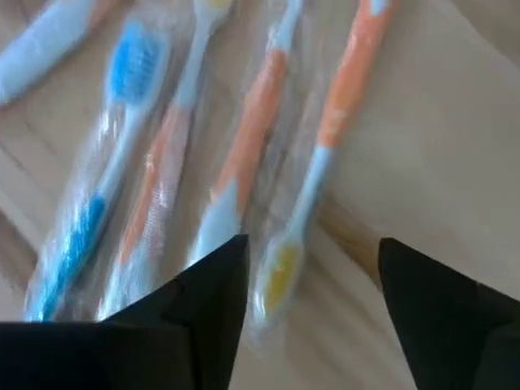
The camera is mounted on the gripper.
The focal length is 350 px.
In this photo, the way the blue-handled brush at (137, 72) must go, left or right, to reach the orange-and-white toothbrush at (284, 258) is right.
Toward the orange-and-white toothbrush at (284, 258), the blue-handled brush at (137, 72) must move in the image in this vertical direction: down.
